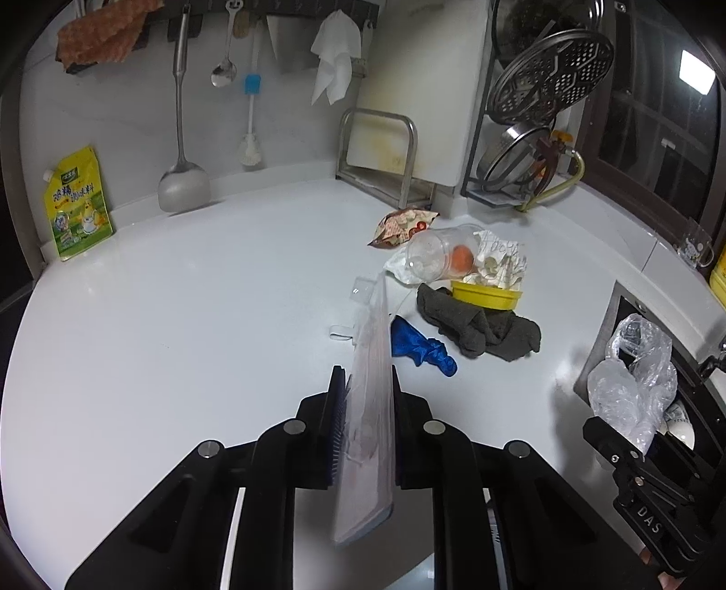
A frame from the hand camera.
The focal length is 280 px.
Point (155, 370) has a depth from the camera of 0.18 metres.
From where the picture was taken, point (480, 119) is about 0.39 metres away.
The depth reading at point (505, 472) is 0.06 metres.
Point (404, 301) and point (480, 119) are 0.37 metres apart.
